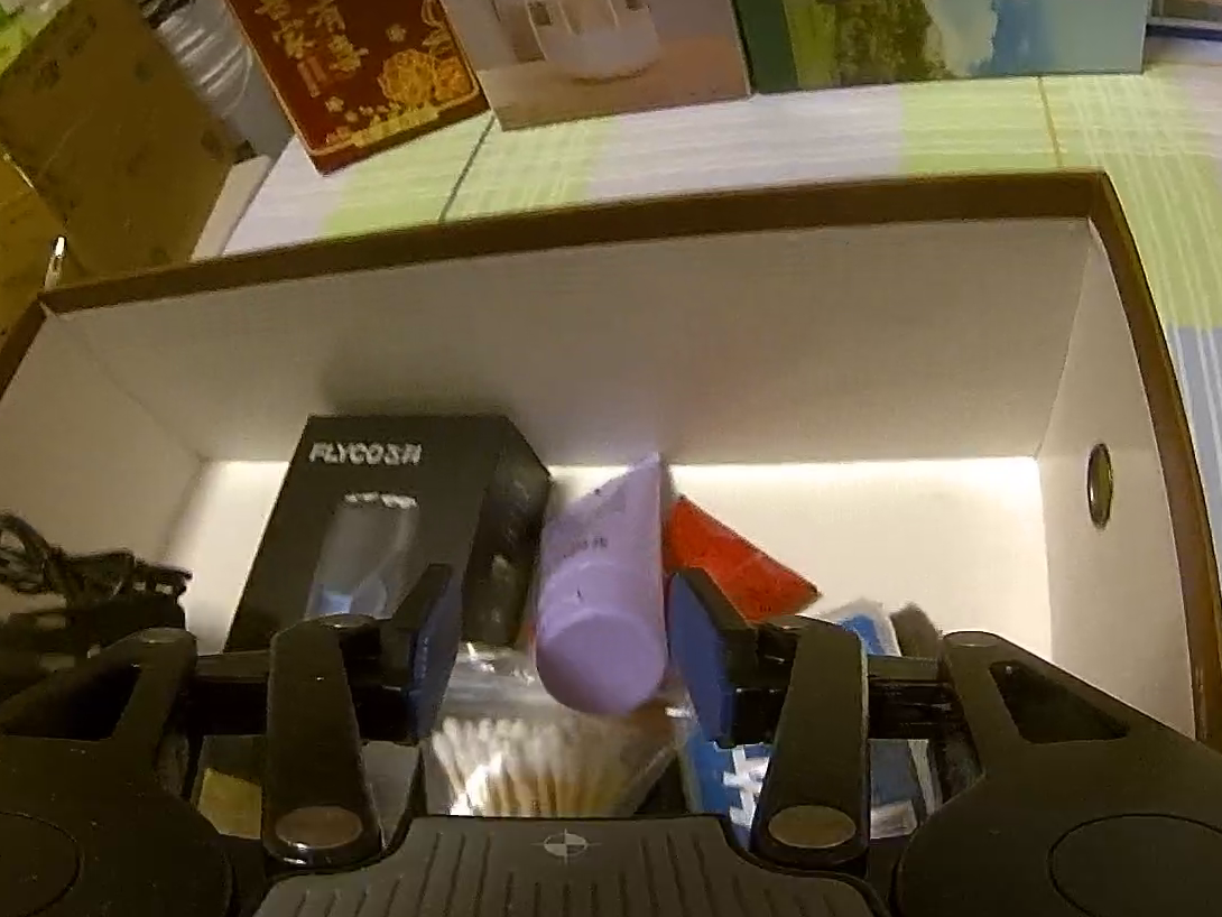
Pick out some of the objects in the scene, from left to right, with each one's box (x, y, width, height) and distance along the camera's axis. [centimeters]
black shaver box: [226, 415, 324, 235]; 25.0 cm
red packet: [664, 498, 156, 124]; 23.5 cm

